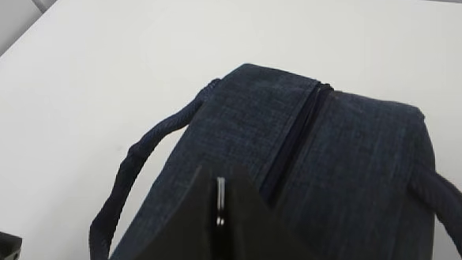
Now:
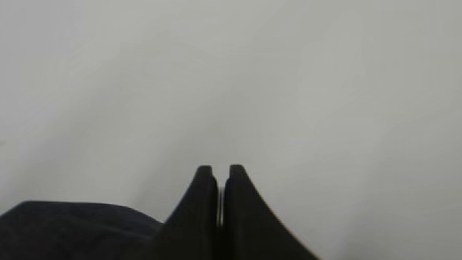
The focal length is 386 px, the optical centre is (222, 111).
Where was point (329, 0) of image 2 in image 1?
[364, 36]
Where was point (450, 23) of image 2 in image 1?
out of view
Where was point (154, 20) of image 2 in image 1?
[222, 57]
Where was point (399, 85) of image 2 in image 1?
[425, 98]
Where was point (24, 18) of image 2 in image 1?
[116, 61]
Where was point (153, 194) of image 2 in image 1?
hidden
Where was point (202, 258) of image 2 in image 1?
on the gripper
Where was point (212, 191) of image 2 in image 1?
on the gripper
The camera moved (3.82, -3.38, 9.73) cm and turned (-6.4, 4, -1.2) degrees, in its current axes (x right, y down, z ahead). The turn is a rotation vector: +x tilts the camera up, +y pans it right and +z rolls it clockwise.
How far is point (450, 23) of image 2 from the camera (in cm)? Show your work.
In image 1: out of view, so can't triangulate
Depth by eye ≈ 33.0 cm
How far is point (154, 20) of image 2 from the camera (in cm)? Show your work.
In image 1: (222, 57)
Lens distortion: small
With the camera's turn undone = (222, 57) rotated by (6.4, -4, 1.2) degrees = (196, 12)
Shift in x = 196 - 154 = 42 px
Pixels from centre = 196 - 222 = -26 px
Depth = (focal length * move right - pixels from centre * move ahead) / shift = (386 * 3.82 - (-26) * 9.73) / 42 = (1474.52 - (-252.98)) / 42 = 1727.5 / 42 = 41.1 cm
